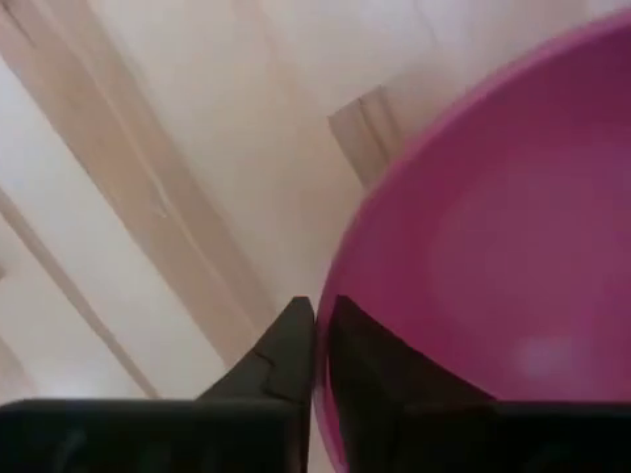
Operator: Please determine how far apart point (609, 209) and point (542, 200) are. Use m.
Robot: 0.018 m.
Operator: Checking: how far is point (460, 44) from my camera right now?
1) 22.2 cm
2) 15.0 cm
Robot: 2
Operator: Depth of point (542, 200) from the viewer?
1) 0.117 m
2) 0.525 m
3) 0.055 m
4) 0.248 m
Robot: 1
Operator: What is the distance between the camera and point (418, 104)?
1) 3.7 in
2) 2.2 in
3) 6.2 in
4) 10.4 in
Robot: 3
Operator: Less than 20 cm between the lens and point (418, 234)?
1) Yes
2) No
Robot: 1
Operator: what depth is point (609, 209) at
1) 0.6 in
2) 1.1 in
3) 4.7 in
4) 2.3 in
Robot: 3
